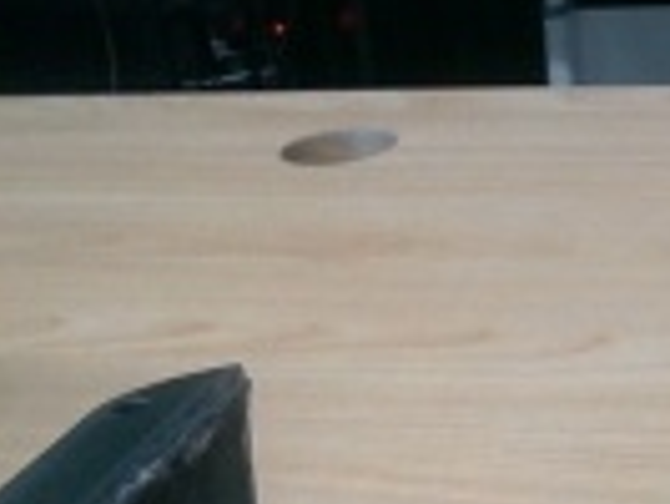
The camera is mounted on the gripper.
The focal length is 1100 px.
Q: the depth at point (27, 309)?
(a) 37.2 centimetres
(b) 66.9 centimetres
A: (a)
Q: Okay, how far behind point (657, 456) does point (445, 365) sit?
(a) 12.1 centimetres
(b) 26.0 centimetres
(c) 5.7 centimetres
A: (c)
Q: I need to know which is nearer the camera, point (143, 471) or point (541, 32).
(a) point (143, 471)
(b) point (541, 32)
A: (a)
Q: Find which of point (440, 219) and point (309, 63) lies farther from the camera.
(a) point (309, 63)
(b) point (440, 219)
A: (a)
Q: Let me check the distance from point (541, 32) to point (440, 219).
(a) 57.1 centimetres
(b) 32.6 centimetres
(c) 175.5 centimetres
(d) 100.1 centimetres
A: (c)
